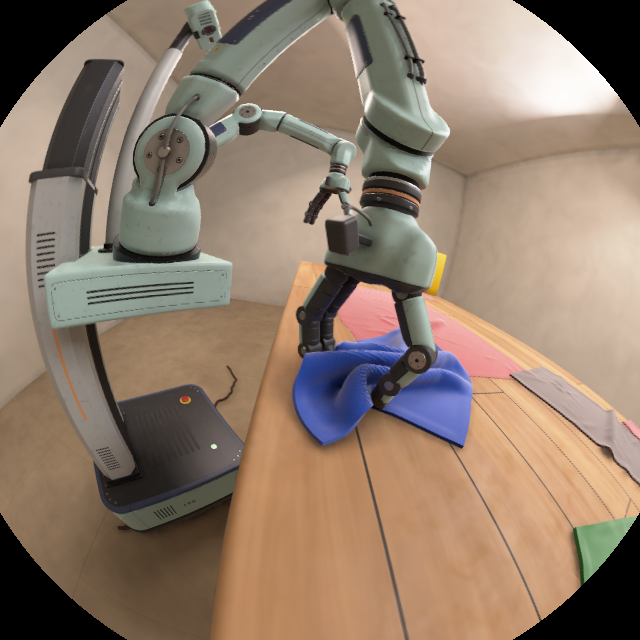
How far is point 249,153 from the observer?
236.3 centimetres

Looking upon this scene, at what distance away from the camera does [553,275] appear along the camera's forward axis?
1258 millimetres

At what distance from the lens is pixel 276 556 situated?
0.244ft

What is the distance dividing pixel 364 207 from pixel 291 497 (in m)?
0.245

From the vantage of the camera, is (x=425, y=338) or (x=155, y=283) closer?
(x=425, y=338)

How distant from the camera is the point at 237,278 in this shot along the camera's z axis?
9.665 feet

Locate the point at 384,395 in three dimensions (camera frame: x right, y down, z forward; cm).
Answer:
(6.5, 7.6, 21.3)

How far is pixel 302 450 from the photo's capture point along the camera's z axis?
0.161m

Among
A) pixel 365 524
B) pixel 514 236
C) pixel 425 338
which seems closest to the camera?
pixel 365 524

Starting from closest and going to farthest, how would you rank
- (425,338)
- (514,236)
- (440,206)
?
(425,338) < (514,236) < (440,206)

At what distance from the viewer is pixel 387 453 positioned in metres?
0.168

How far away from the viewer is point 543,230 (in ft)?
4.363

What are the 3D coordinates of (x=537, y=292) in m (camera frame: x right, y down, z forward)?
(2.137, -0.270, 1.464)

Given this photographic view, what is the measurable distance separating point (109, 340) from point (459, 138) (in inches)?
162.48

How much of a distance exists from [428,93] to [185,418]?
2878 mm

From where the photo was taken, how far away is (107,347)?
1230 millimetres

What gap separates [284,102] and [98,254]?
2811mm

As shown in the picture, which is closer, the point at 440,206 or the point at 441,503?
the point at 441,503

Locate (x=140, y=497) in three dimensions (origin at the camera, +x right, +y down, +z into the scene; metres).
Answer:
(-0.494, 0.489, 0.336)

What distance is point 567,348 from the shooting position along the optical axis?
106.0 centimetres

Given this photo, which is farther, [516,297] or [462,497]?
[516,297]

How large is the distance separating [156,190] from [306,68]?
7.507 ft

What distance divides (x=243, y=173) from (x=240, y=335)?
217.8 centimetres
